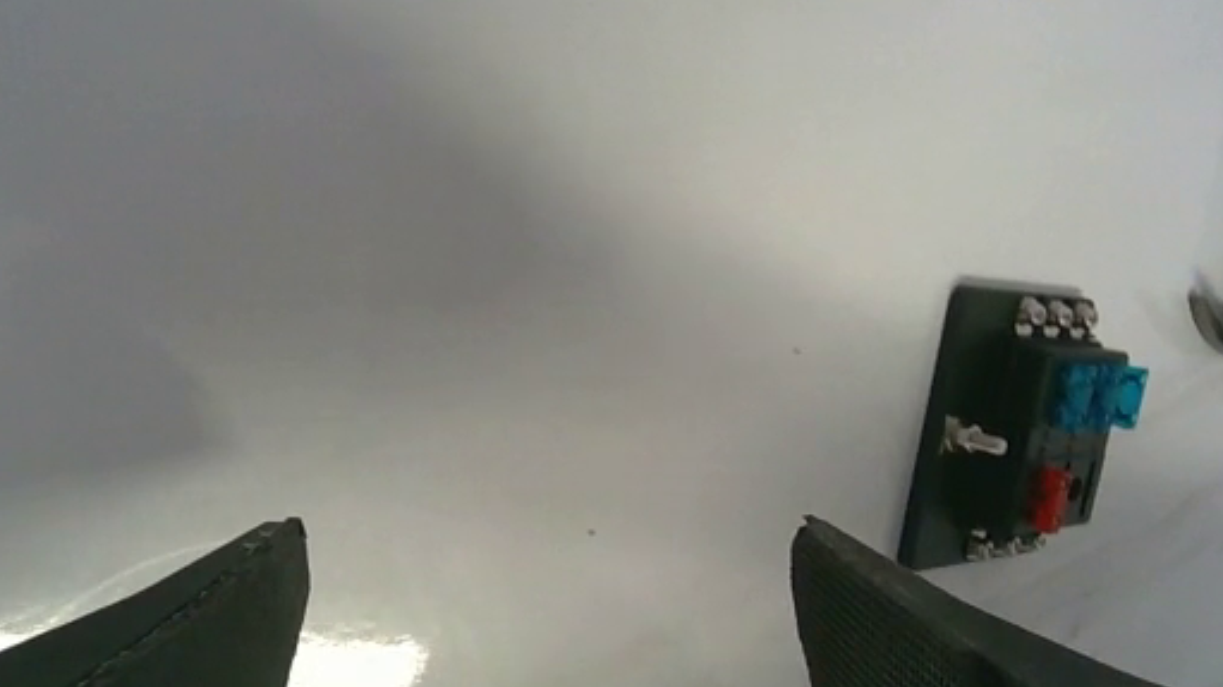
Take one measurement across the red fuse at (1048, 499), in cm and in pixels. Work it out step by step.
Actual size ≈ 1.9 cm
Opposite edges: (1041, 529), (1056, 467)
Size in pixels = √((1056 - 1041)² + (529 - 467)²) = 64 px
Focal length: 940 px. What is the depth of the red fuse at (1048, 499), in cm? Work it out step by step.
Depth = focal length · actual size / size in pixels = 940 · 1.9 / 64 = 27.9 cm
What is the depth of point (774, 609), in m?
0.257
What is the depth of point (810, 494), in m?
0.253
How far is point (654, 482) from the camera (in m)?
0.223
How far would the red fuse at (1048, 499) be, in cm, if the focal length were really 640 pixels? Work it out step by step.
Depth = focal length · actual size / size in pixels = 640 · 1.9 / 64 = 19.0 cm
